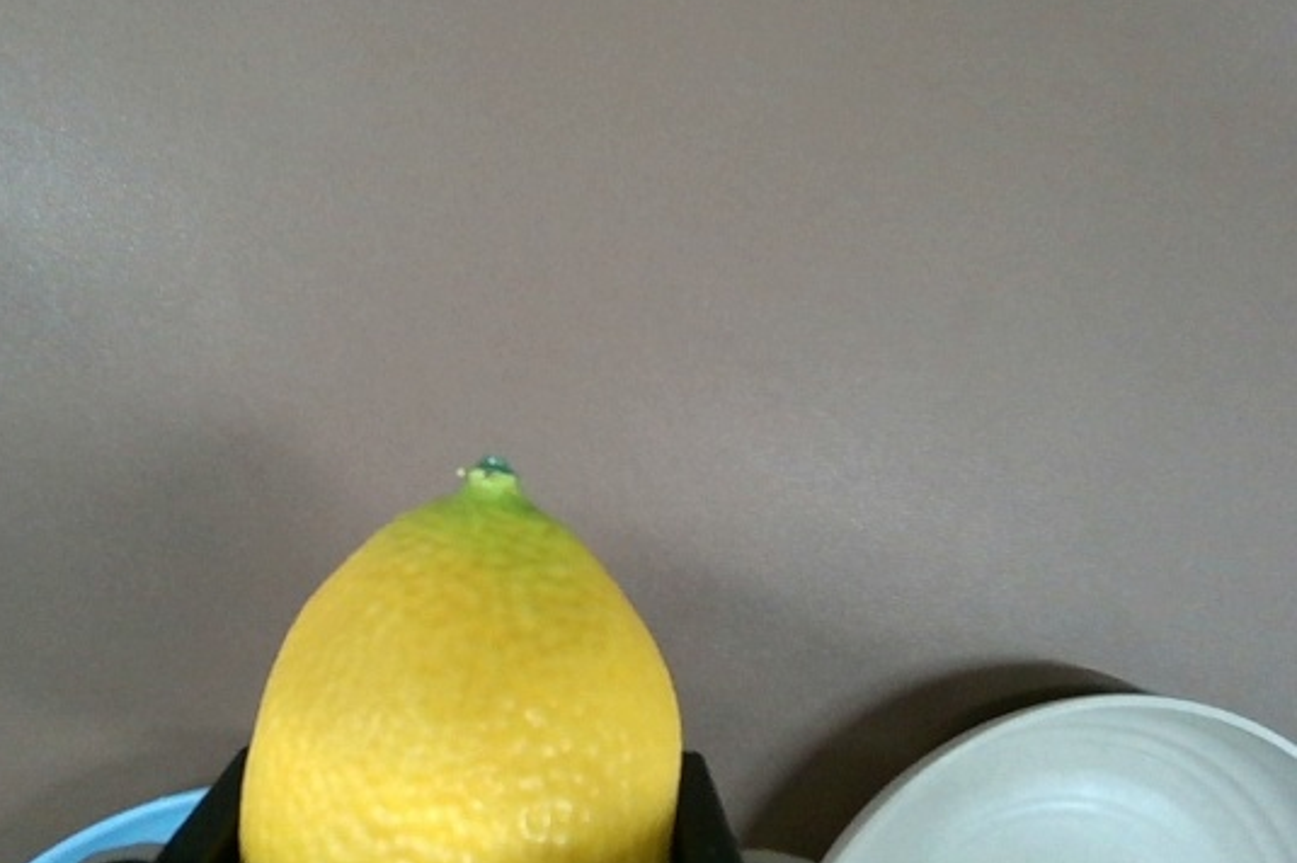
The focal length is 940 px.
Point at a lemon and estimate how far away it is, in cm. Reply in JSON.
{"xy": [459, 772], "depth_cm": 10.6}
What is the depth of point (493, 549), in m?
0.126
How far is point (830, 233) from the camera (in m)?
0.263
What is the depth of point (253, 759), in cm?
12.3
